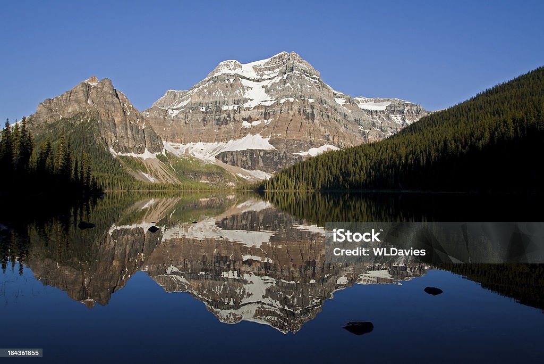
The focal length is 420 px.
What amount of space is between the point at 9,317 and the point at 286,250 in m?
21.8

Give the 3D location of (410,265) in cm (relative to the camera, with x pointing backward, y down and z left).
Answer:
(-2889, 578, -960)

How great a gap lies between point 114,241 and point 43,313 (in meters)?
20.3

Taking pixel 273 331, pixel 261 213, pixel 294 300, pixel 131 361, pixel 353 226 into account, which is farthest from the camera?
pixel 261 213

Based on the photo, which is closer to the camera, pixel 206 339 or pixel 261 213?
pixel 206 339

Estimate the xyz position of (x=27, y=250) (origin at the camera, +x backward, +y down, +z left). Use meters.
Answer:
(-31.83, 5.24, 18.62)

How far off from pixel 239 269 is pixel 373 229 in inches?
910

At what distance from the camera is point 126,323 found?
17594 mm

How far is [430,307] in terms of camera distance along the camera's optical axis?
64.0 ft

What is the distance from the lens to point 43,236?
39.2 meters

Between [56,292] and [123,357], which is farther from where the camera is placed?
[56,292]

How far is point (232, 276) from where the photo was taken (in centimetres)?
2680

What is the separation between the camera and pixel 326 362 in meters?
13.9

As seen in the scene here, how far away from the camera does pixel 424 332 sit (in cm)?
1623

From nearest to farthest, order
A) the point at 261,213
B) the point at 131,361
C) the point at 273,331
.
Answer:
1. the point at 131,361
2. the point at 273,331
3. the point at 261,213

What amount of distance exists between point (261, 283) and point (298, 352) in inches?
396

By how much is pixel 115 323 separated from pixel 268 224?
40373mm

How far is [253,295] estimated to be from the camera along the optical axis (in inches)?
889

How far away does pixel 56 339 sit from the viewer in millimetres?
15539

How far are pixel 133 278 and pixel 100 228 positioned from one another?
24446 millimetres

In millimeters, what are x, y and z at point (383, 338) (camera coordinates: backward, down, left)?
(-15758, 5875, -4193)

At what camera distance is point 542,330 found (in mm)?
16062
